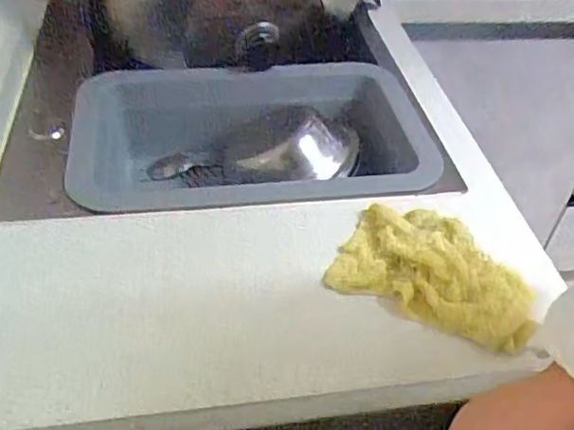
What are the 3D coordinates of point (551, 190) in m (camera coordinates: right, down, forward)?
(0.561, -0.051, 1.268)

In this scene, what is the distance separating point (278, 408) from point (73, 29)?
0.485 m

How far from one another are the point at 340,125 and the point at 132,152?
25.2 cm

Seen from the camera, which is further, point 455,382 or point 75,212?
point 75,212

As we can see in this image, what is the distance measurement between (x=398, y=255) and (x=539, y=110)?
764mm

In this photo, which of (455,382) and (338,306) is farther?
(338,306)

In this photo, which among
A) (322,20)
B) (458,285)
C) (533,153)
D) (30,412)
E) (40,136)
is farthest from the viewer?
(533,153)

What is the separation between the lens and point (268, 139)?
736 millimetres

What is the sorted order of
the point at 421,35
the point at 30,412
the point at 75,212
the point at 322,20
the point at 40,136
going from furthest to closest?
the point at 421,35 → the point at 322,20 → the point at 40,136 → the point at 75,212 → the point at 30,412

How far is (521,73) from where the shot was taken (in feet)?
3.424

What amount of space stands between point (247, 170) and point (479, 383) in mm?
324

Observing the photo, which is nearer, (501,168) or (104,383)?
(104,383)

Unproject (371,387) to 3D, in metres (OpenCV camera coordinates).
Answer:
(0.059, 0.121, 0.418)

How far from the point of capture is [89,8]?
676mm

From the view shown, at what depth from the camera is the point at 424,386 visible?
41.7 cm

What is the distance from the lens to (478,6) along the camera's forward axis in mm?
912

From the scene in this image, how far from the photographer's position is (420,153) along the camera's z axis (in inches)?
24.45

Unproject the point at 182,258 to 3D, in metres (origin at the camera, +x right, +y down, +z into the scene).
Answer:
(-0.088, 0.036, 0.502)

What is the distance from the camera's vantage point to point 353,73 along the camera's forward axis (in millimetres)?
728

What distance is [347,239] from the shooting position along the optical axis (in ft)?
1.791

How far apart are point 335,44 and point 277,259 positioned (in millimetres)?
450

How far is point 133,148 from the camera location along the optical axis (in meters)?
0.725

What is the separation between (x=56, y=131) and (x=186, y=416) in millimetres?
363
